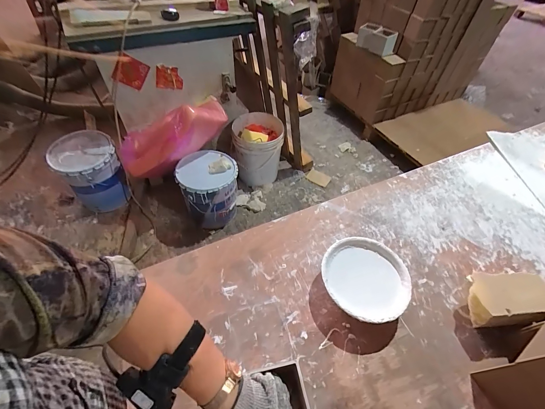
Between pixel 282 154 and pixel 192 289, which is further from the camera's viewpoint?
pixel 282 154

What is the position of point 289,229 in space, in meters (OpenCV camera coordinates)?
(0.043, 0.063, 0.647)

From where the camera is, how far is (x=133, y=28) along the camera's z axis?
118.8 cm

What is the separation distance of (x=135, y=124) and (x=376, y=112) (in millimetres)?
1575

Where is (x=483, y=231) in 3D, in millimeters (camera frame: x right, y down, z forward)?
(544, 70, 678)

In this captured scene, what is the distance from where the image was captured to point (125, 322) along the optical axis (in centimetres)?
27.4

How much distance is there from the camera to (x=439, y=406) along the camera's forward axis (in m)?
0.44

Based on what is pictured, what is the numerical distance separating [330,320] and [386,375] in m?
0.13

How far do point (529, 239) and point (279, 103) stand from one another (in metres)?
1.25

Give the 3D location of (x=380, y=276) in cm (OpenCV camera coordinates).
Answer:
(22.4, 14.9, 54.3)

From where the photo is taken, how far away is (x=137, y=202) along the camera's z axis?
1.57 m

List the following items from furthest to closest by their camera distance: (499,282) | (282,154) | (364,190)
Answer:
(282,154) > (364,190) > (499,282)

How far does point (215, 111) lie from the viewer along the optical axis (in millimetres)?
1268

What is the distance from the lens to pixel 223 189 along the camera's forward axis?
1270 millimetres

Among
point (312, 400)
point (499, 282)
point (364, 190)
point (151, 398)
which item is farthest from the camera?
point (364, 190)

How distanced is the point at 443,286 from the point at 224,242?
0.50 m

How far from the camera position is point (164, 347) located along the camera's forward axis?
11.26 inches

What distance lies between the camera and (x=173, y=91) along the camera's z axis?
1332 millimetres

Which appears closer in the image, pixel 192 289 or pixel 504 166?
pixel 192 289

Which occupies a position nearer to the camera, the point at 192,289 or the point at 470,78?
the point at 192,289

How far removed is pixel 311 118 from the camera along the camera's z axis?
7.067 ft

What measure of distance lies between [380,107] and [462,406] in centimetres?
180.4

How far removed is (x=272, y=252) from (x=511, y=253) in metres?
0.59
